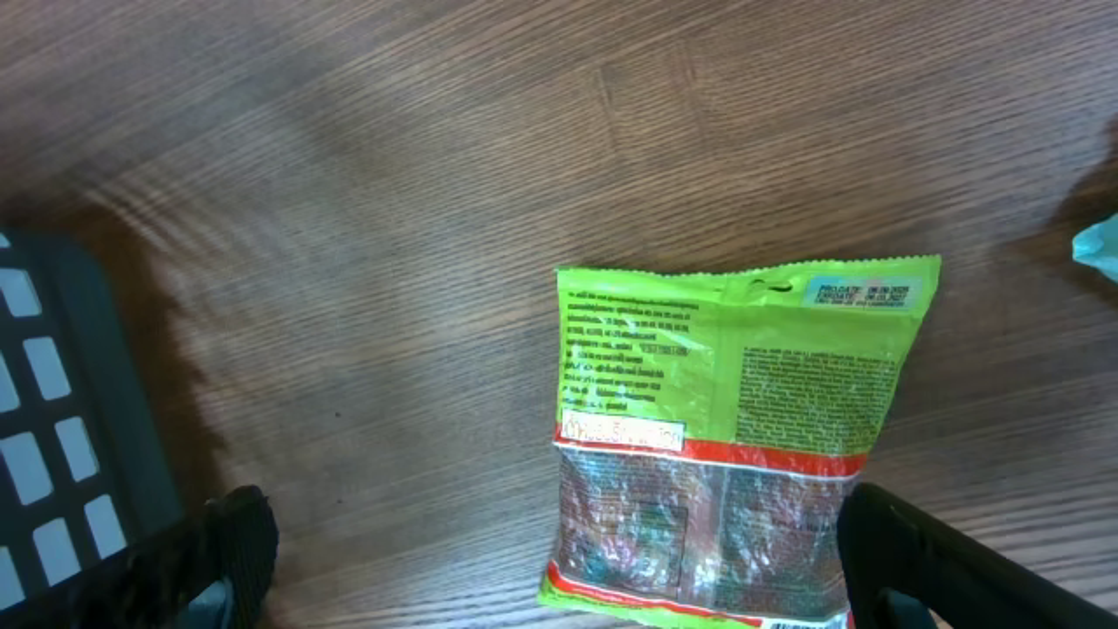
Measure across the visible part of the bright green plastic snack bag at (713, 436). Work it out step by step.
True size ≈ 12.3 cm
Endpoints: (556, 428), (870, 445)
Size in the image = √((870 − 556)² + (445 − 428)²) = 314 px
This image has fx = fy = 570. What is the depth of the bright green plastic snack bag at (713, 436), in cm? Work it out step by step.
Depth = focal length × true size ÷ size in the image = 570 × 12.3 ÷ 314 = 22.3 cm
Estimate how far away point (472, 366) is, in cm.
26.5
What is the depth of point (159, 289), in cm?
28.1
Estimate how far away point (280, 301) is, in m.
0.274
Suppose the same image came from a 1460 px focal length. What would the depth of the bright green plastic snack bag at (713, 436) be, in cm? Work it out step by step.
Depth = focal length × true size ÷ size in the image = 1460 × 12.3 ÷ 314 = 57.2 cm
